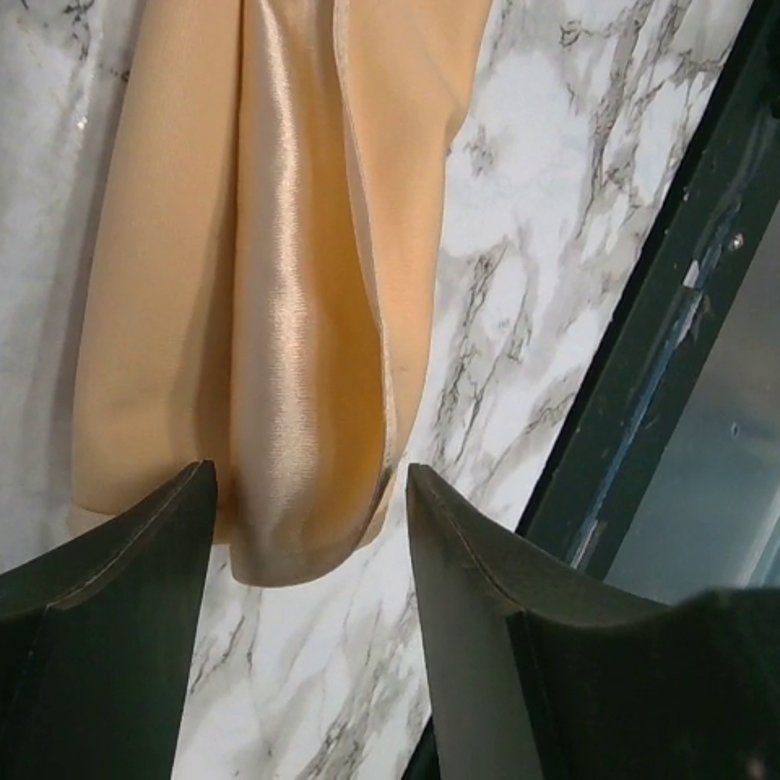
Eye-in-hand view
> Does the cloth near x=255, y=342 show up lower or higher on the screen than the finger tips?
higher
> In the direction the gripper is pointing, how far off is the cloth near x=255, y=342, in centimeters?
about 2.0 cm
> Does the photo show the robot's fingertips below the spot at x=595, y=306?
yes
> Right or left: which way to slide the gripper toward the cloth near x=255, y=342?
left
